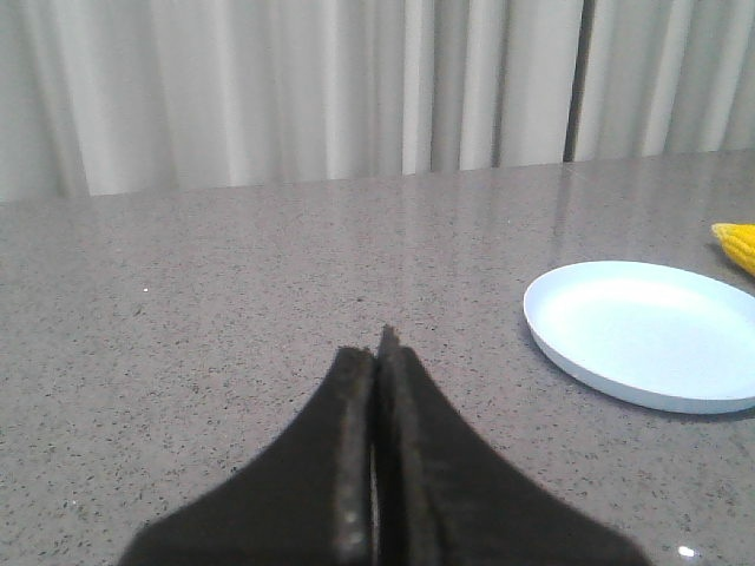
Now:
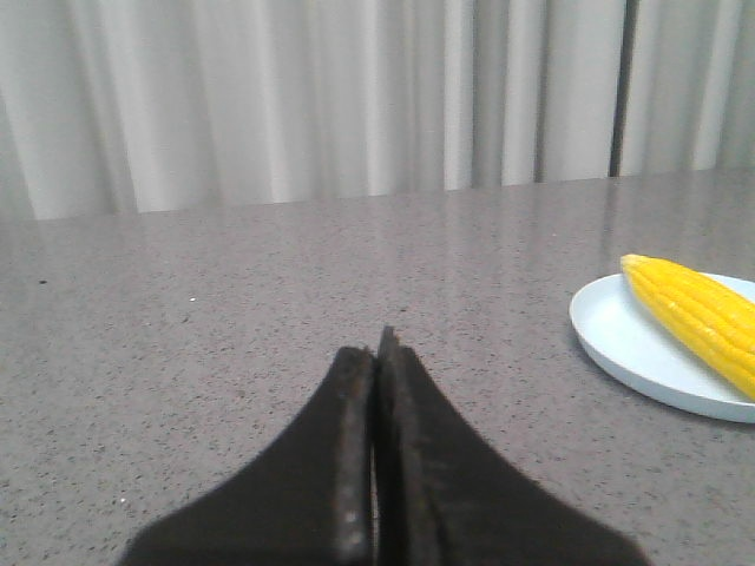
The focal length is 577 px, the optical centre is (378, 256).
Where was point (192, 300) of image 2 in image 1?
[145, 290]
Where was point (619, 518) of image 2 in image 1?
hidden
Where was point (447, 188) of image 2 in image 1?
[406, 172]
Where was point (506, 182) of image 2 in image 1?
[464, 166]
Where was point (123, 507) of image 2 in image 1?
[74, 510]
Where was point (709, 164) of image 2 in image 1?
[658, 150]
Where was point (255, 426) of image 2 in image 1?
[209, 422]
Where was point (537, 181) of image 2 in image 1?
[494, 165]
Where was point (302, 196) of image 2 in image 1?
[260, 179]
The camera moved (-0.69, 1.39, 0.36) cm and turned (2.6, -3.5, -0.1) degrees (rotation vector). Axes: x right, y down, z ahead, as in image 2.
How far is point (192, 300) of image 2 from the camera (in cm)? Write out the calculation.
Match in image 1: (145, 290)
Lens distortion: small
Corrected for the turn = (145, 290) rotated by (-2.6, 3.5, 0.1) degrees = (184, 315)
Disparity in y = 315 − 300 = 15 px
Pixels from centre = 315 − 256 = 59 px
Depth = (focal length × move down − pixels from centre × move ahead) / disparity = (577 × 1.39 − 59 × 0.36) / 15 = (802.03 − 21.24) / 15 = 780.79 / 15 = 52.1 cm
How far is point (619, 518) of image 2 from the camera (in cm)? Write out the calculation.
Match in image 1: hidden, so can't triangulate
Depth ≈ 28.1 cm
